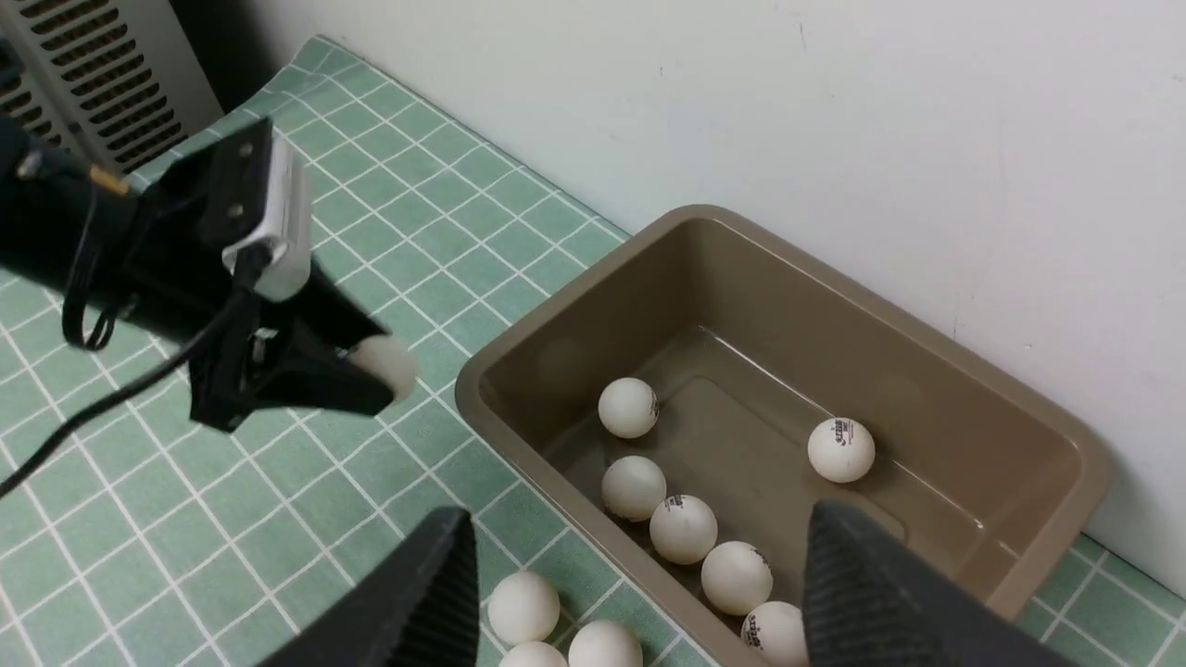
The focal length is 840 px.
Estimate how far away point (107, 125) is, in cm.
90.7
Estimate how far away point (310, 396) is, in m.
0.421
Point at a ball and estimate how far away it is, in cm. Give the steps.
Pixel: (841, 452)
Edges: (808, 450), (875, 450)
Size in pixels = 875 − 808 = 67 px
True size ≈ 4.1 cm
Distance = focal length × true size / size in pixels = 840 × 4.1 / 67 = 51.4 cm
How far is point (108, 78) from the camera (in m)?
0.883
